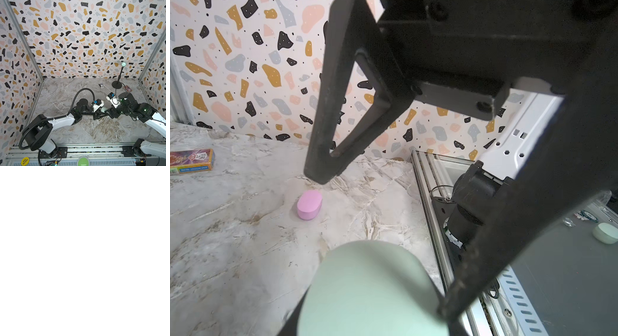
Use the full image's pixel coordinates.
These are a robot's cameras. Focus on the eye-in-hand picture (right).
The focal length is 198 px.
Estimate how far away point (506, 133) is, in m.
0.307
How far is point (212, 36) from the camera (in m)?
0.516
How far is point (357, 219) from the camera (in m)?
0.397
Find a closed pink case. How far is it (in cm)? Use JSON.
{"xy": [310, 205], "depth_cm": 37.2}
